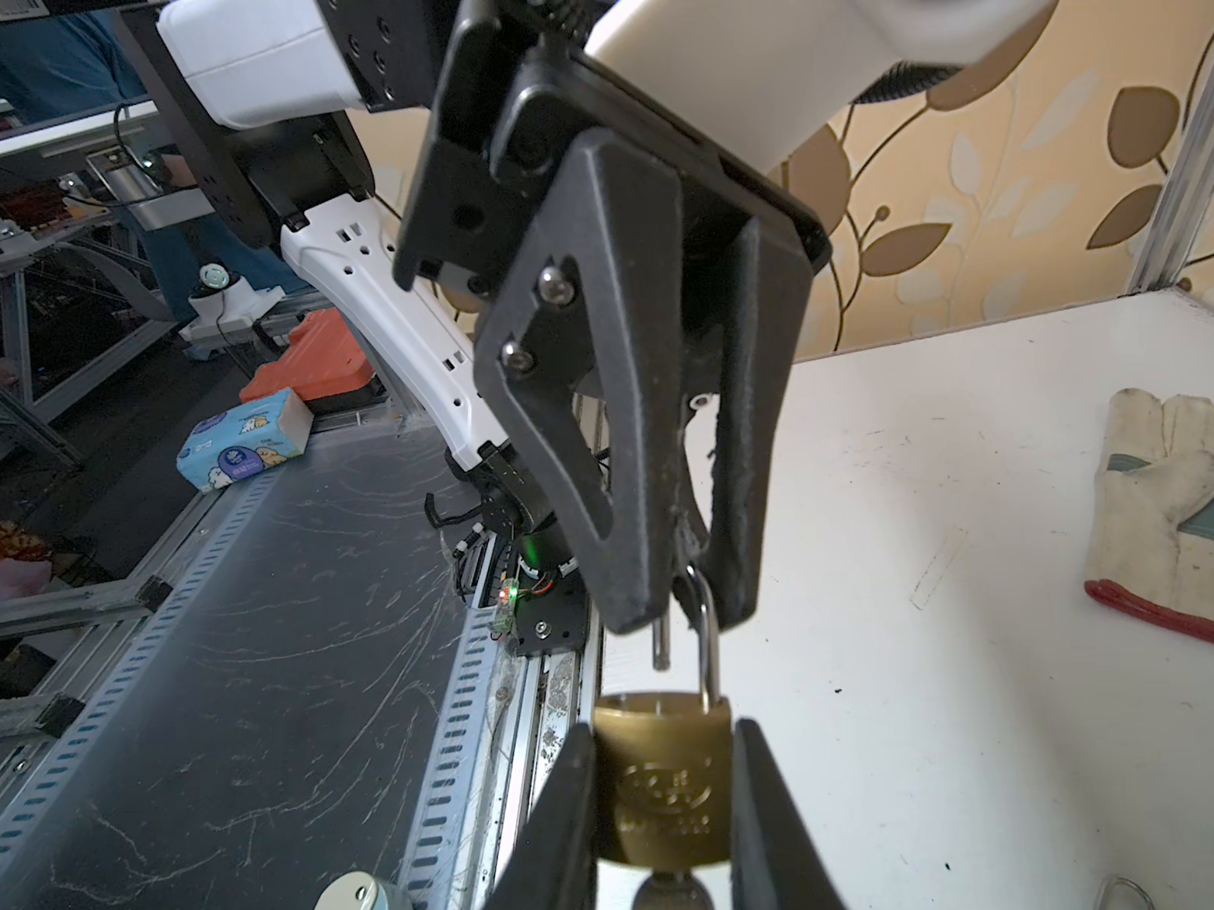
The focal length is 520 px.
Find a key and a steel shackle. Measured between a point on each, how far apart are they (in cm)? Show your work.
Key: at (668, 895), depth ≈ 8.7 cm
Steel shackle: at (707, 646), depth ≈ 9.8 cm
Gap across the image ≈ 3.6 cm
Depth gap = 9.8 - 8.7 = 1.1 cm
Total distance = √(gap across the image² + depth gap²) = √(3.6² + 1.1²) = 3.8 cm
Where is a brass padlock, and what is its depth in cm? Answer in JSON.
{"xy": [661, 786], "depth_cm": 8.6}
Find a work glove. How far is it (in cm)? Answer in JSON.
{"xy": [1208, 518], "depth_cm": 41.0}
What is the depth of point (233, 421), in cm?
71.6
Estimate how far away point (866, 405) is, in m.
0.599
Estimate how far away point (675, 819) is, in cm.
8.6
